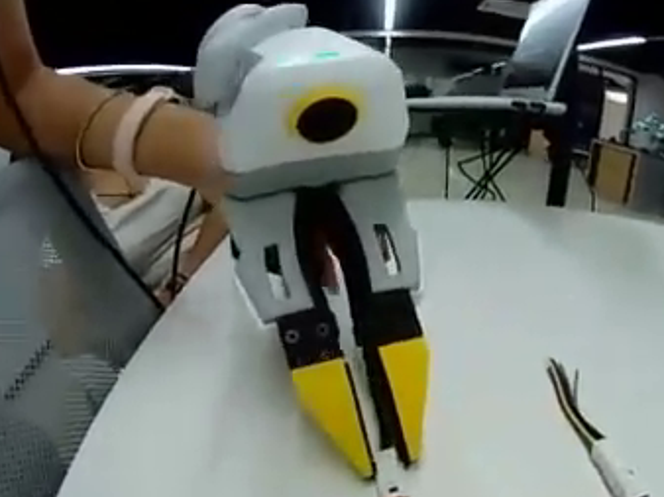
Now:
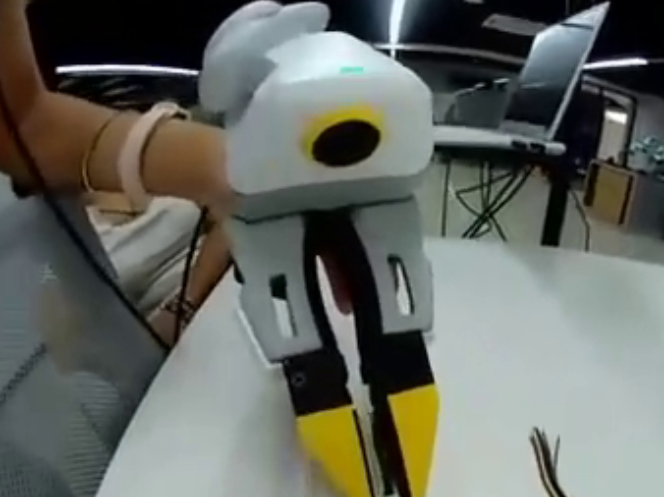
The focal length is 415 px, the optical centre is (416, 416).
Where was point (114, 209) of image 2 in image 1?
[112, 192]
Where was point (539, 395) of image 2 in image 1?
[551, 334]
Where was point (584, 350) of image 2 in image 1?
[595, 295]
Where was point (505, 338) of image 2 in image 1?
[513, 284]
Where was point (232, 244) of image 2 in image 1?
moved
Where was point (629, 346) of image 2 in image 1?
[642, 294]
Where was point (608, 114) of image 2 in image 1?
[608, 95]
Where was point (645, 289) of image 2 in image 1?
[653, 246]
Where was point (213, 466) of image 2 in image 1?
[202, 410]
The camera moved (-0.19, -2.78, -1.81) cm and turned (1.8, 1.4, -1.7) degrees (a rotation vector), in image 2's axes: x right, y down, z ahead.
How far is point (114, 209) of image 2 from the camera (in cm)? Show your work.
Match in image 1: (112, 192)
Lens distortion: too large to triangulate
Depth ≈ 53.4 cm
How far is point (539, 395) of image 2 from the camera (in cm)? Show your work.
Match in image 1: (551, 334)
Lens distortion: too large to triangulate
Depth ≈ 27.0 cm
